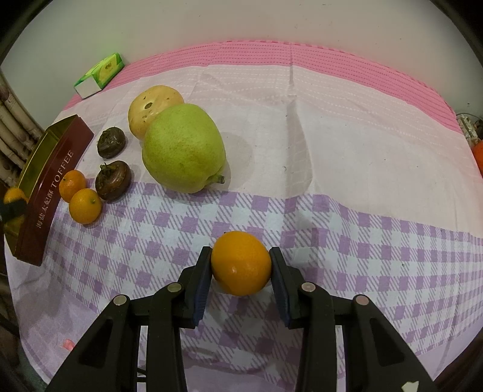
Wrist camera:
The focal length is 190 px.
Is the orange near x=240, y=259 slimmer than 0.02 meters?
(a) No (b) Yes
a
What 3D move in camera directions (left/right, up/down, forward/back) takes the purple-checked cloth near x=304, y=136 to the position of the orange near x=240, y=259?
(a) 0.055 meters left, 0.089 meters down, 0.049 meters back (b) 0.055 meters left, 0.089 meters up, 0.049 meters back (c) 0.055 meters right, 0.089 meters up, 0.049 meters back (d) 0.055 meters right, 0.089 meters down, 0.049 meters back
a
